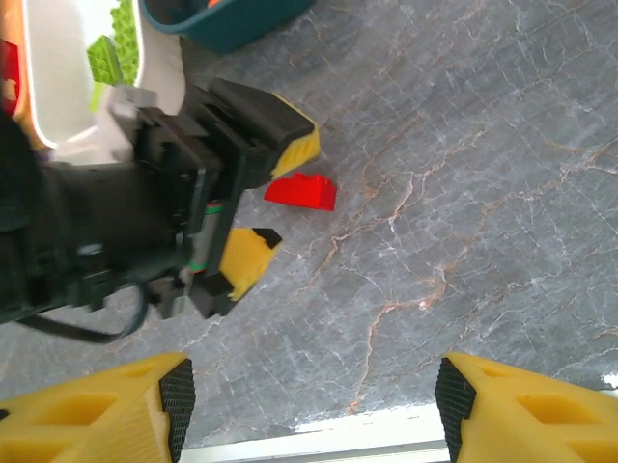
Across and up/down, how far is the dark teal container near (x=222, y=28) from where the TCP is pointing, in cm? Roughly is fine.
8 centimetres to the left, then 9 centimetres up
What forward advance puts the fingertips level with the dark teal container, in cm? Roughly is fine.
28 centimetres
